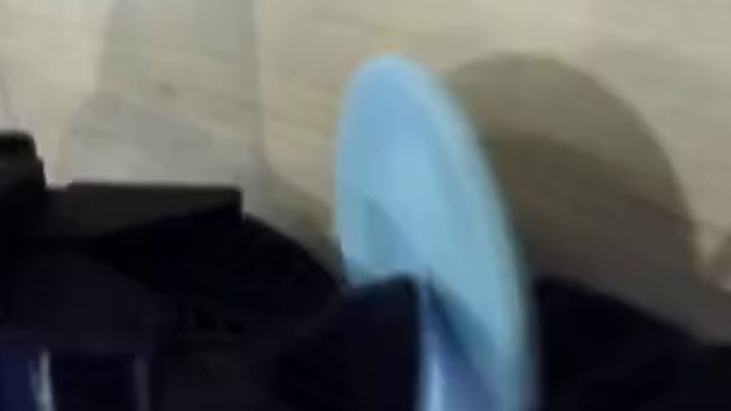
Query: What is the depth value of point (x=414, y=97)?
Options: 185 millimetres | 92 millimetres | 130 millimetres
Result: 185 millimetres
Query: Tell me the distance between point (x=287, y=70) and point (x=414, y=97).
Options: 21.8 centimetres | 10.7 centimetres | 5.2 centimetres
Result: 10.7 centimetres
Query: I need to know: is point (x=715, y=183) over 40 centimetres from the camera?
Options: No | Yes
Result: No
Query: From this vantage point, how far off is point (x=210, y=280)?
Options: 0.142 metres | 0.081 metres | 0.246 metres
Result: 0.246 metres
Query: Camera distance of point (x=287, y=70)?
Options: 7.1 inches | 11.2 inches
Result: 11.2 inches
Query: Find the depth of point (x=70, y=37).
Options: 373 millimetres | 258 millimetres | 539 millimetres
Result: 373 millimetres
